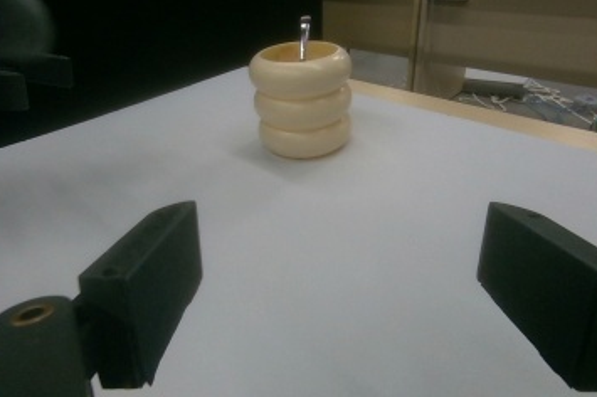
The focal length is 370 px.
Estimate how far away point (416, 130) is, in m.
0.43
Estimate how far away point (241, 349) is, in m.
0.22
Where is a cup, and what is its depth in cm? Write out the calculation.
Position in the image: (303, 98)
Opposite edges: (300, 59), (300, 157)
Apparent size = 157 - 59 = 98 px
Physical size ≈ 9.6 cm
Depth = focal length * physical size / apparent size = 370 * 9.6 / 98 = 36.2 cm
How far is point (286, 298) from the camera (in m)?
0.24
